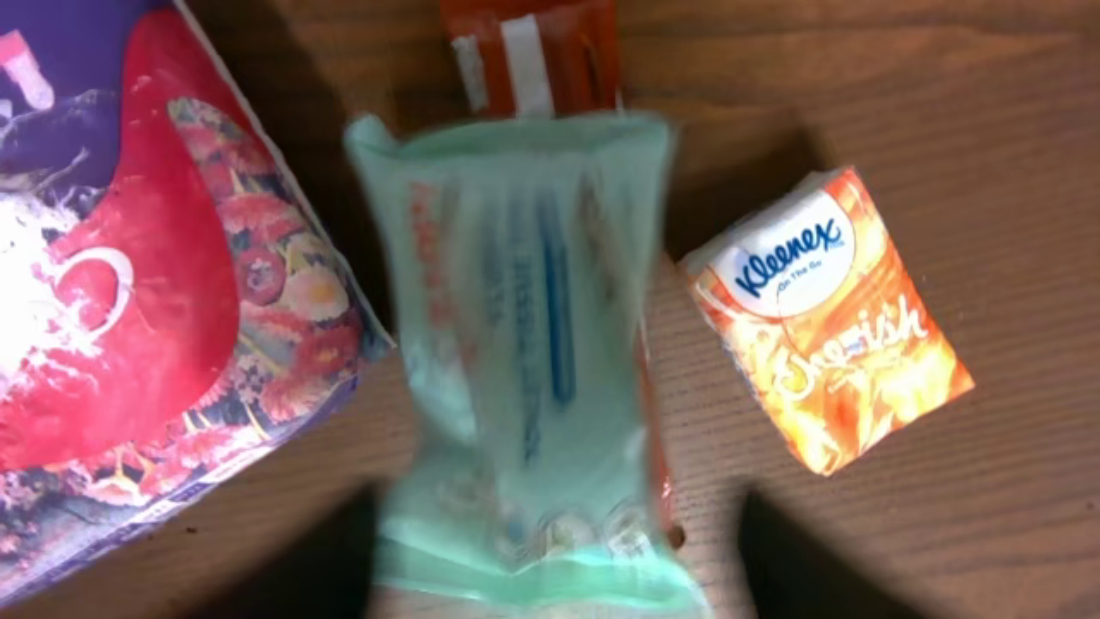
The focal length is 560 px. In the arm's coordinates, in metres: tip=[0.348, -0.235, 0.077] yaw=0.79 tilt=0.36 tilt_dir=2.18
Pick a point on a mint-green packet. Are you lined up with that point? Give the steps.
Mint-green packet: pixel (518, 200)
Going straight down, the gripper lands at: (540, 441)
Offset right in the image ≈ -0.005 m
Offset up in the image ≈ 0.055 m
Image right, in the arm's axes = (cos(yaw), sin(yaw)) = (cos(0.79), sin(0.79)) = (0.704, 0.710)
Image up, in the arm's axes = (-sin(yaw), cos(yaw)) = (-0.710, 0.704)
Move = offset right × image right + offset up × image up = -0.005 × (0.704, 0.710) + 0.055 × (-0.710, 0.704) = (-0.043, 0.035) m
Goal = tip + move = (0.348, -0.235) + (-0.043, 0.035) = (0.305, -0.200) m
Length of the move = √((-0.043)² + 0.035²) = 0.055 m
Lined up (within 0.02 m)? 0.055 ≥ 0.02, so no
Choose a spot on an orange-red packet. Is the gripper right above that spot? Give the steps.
Orange-red packet: pixel (803, 291)
Going straight down, the gripper lands at: (540, 441)
Offset right in the image ≈ 0.070 m
Offset up in the image ≈ 0.034 m
Image right, in the arm's axes = (cos(yaw), sin(yaw)) = (cos(0.79), sin(0.79)) = (0.704, 0.710)
Image up, in the arm's axes = (-sin(yaw), cos(yaw)) = (-0.710, 0.704)
Move = offset right × image right + offset up × image up = 0.070 × (0.704, 0.710) + 0.034 × (-0.710, 0.704) = (0.025, 0.074) m
Goal = tip + move = (0.348, -0.235) + (0.025, 0.074) = (0.373, -0.161) m
Length of the move = √(0.025² + 0.074²) = 0.078 m
Lined up (within 0.02 m)? 0.078 ≥ 0.02, so no
